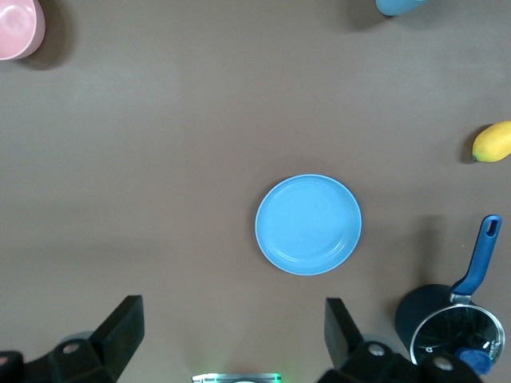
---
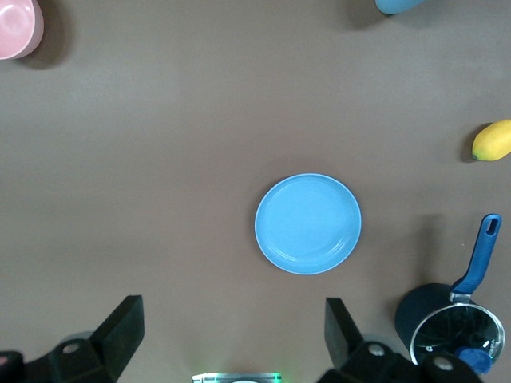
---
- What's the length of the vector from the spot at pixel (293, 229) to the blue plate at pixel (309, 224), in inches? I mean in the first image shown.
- Close to 1.3 in.
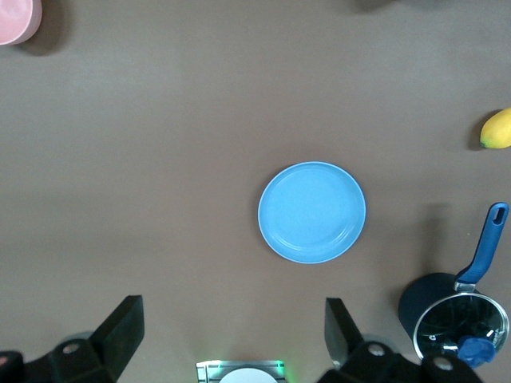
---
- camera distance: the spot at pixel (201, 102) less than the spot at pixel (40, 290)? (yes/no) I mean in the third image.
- Yes
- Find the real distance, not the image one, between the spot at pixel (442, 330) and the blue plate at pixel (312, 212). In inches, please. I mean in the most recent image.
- Just about 13.3 in.
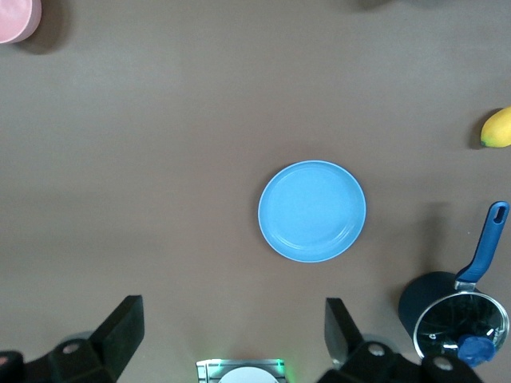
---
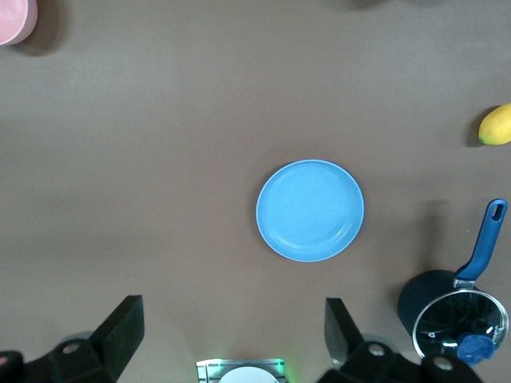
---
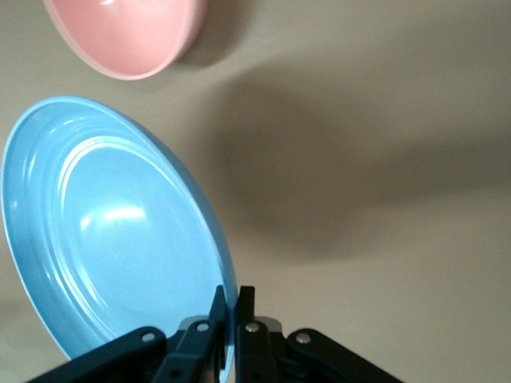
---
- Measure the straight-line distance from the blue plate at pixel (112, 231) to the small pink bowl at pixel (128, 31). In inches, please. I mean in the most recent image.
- Around 7.7 in.
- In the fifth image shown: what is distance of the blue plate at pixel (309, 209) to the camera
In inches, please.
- Around 23.1 in.
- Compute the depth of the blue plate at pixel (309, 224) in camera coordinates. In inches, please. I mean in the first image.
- It's 23.4 in away.
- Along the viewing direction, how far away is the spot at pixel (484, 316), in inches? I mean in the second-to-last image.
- I'd say 22.5 in.
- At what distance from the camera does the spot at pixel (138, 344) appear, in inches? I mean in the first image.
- Somewhere near 5.5 in.
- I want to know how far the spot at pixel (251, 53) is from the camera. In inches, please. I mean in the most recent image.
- I'd say 10.6 in.
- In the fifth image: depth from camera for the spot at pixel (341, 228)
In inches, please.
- About 23.4 in from the camera.
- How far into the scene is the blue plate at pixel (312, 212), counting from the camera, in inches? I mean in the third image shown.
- Estimated at 23.1 in.
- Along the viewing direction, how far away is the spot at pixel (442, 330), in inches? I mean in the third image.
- Looks like 23.1 in.
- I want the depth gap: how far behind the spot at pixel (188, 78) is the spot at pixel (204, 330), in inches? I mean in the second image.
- 4.4 in more distance.
